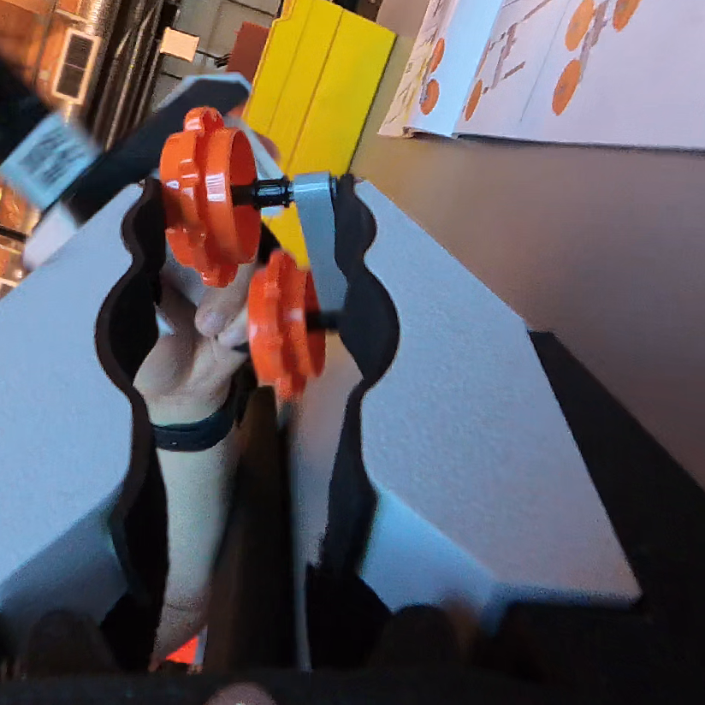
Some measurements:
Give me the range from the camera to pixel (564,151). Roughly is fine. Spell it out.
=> Twenty centimetres.
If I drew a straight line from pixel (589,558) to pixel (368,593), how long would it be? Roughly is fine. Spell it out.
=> Sixteen centimetres.
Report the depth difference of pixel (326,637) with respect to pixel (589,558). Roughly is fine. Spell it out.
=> Nineteen centimetres.
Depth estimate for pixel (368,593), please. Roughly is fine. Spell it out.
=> Twenty-three centimetres.
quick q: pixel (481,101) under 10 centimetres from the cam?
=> No.
